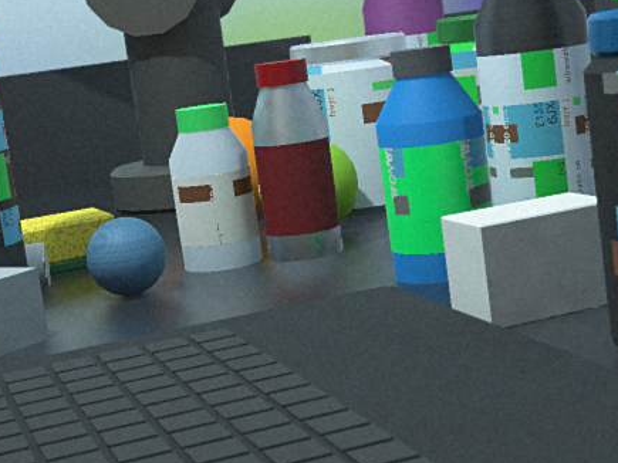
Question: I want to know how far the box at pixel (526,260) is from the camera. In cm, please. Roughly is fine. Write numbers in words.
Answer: Fifty-five centimetres

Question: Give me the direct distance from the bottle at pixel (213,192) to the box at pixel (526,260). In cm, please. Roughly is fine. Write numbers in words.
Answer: Twenty-seven centimetres

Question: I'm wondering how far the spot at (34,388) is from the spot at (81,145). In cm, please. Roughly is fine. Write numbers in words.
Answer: Ninety-four centimetres

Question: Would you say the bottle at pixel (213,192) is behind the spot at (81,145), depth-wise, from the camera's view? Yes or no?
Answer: No

